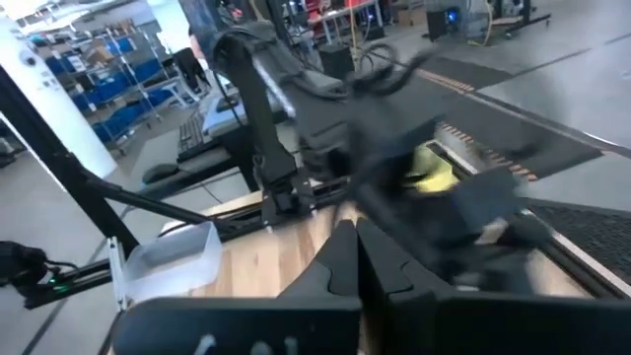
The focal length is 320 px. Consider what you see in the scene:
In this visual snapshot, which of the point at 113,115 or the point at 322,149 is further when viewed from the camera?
the point at 113,115

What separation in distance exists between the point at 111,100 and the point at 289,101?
469.4 cm

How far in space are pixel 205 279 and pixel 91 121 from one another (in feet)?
14.212

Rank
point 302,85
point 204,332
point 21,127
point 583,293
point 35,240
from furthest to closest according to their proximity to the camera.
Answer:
point 35,240, point 21,127, point 583,293, point 302,85, point 204,332

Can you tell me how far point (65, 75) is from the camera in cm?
371.7

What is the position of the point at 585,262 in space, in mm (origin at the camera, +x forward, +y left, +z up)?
(424, -352, -111)

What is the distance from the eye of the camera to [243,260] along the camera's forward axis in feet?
2.169

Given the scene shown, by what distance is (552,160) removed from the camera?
190.6 cm

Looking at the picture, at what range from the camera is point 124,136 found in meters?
4.251

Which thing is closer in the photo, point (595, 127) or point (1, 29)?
point (595, 127)

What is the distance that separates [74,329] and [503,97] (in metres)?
3.589

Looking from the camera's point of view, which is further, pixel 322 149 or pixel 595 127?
pixel 595 127

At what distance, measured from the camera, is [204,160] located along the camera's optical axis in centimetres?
101.7

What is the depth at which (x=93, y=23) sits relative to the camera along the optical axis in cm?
387.5

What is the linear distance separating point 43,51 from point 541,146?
16.040 feet

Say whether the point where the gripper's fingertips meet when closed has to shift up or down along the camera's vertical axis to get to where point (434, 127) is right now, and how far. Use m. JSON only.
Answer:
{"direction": "up", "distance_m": 0.055}

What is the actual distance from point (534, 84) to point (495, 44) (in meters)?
1.471

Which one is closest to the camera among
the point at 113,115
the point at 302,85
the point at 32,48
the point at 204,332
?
the point at 204,332

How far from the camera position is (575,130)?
2.095 meters

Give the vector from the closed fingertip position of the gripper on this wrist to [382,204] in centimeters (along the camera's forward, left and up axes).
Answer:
(16.3, -4.1, -0.3)

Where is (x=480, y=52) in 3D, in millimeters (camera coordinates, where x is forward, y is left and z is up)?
(3863, -1934, 1524)

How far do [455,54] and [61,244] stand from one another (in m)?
4.641

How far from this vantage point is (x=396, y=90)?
0.254 meters

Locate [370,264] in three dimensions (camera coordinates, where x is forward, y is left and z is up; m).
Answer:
(0.075, -0.012, -0.020)

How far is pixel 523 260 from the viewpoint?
0.806 ft

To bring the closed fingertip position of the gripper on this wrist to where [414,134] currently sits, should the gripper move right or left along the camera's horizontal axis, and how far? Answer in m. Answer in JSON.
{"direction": "right", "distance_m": 0.057}

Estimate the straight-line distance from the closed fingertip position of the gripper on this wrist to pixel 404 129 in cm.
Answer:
14.5
